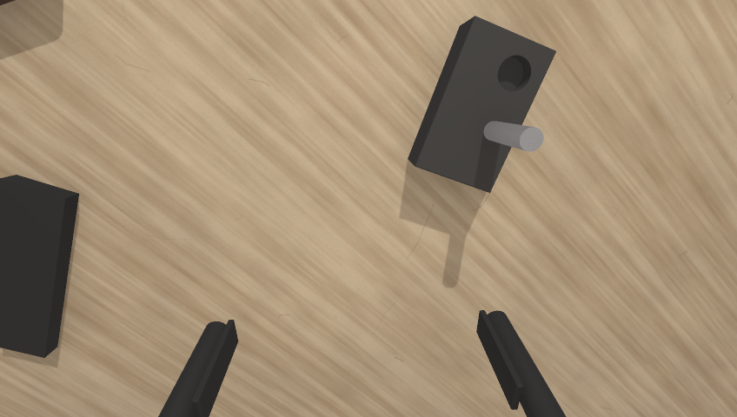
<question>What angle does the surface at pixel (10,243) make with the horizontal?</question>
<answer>0 deg</answer>
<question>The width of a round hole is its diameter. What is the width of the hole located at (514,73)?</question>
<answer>0.6 inches</answer>
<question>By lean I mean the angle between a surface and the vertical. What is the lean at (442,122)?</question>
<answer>90 deg</answer>
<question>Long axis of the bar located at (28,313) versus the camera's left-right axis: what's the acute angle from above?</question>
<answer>70 deg</answer>
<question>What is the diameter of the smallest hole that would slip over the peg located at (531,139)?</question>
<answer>0.4 inches</answer>
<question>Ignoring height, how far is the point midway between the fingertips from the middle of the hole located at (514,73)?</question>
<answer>4.5 inches</answer>
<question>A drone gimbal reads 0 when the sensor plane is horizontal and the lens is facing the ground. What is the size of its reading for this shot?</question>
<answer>18 deg</answer>
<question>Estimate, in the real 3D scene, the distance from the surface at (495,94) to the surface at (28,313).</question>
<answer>11.3 inches</answer>
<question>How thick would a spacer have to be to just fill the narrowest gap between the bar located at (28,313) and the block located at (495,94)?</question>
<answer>7.3 inches</answer>
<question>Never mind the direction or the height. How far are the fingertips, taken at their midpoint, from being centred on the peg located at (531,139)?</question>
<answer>3.5 inches</answer>
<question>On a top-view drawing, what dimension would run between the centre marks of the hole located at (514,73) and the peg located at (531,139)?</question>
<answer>1.1 inches</answer>
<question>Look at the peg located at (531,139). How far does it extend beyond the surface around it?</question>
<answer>1.5 inches</answer>
